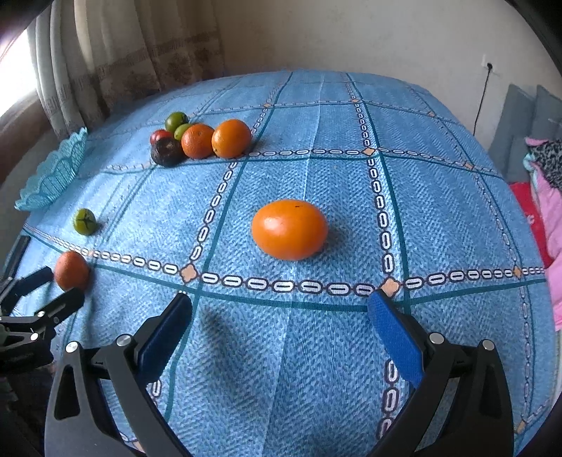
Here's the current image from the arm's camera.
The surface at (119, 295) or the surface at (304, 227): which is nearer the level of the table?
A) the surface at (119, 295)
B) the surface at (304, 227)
A) the surface at (119, 295)
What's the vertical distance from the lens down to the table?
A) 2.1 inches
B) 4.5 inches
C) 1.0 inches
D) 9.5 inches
B) 4.5 inches
